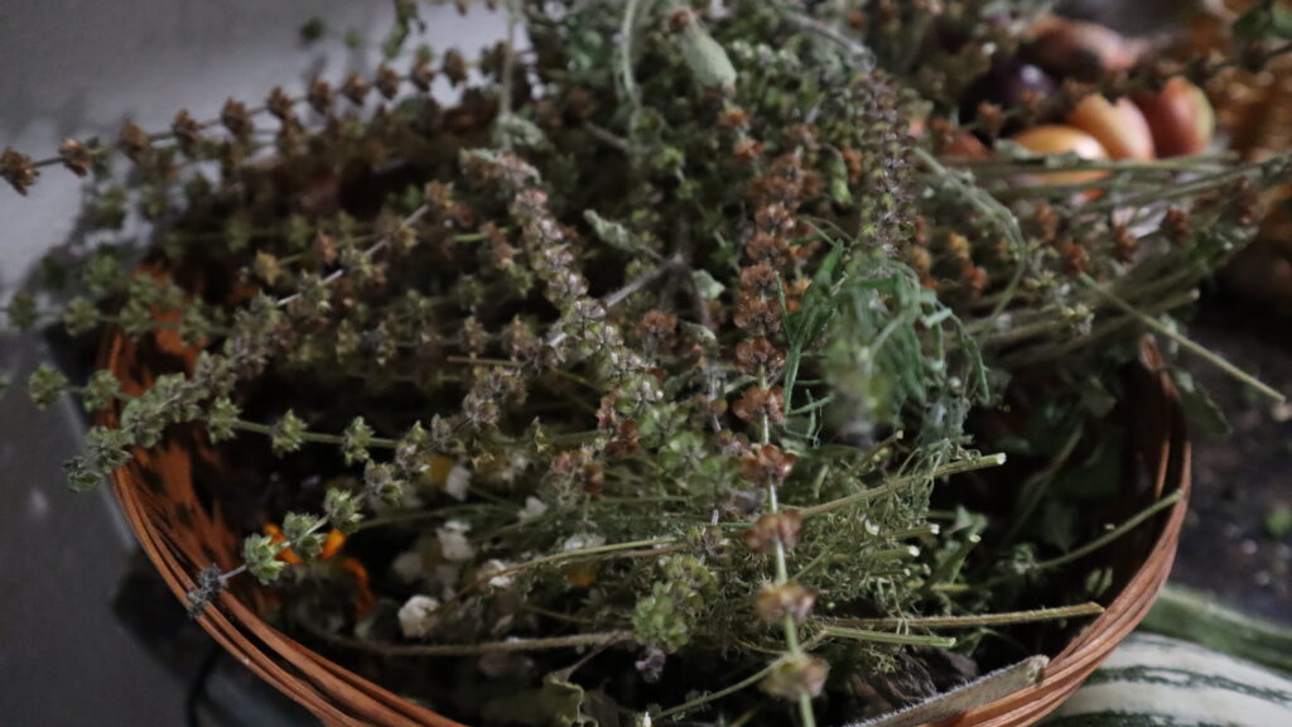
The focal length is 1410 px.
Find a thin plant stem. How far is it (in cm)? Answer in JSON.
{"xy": [471, 646], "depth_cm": 51.1}
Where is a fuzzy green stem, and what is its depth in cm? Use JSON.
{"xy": [974, 620], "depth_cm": 46.3}
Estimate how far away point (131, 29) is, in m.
0.625
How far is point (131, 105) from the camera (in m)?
0.635
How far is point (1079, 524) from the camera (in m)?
0.615
